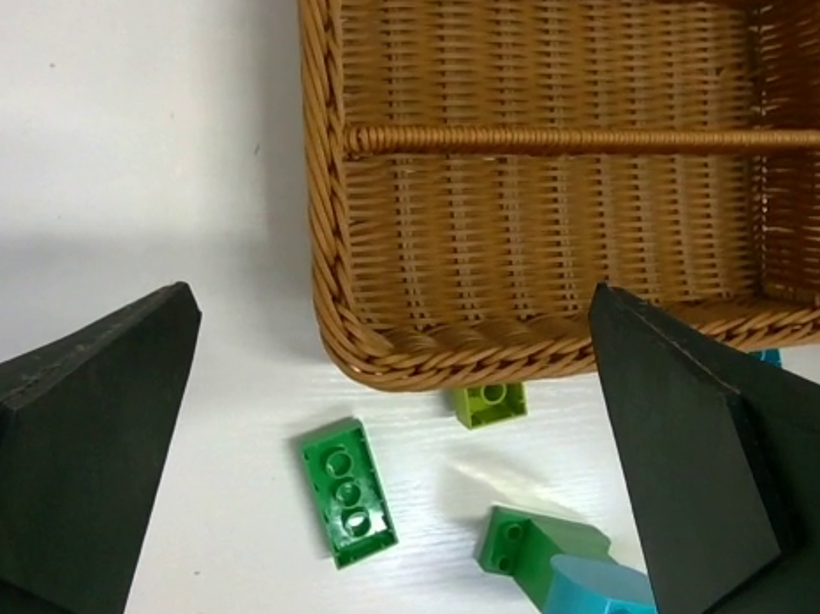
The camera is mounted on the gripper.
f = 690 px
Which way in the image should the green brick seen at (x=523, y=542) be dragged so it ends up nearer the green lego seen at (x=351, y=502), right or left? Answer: left
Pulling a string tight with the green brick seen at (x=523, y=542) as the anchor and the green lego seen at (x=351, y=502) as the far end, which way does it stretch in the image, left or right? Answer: left
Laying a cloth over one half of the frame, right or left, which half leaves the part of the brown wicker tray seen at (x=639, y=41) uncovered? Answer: left
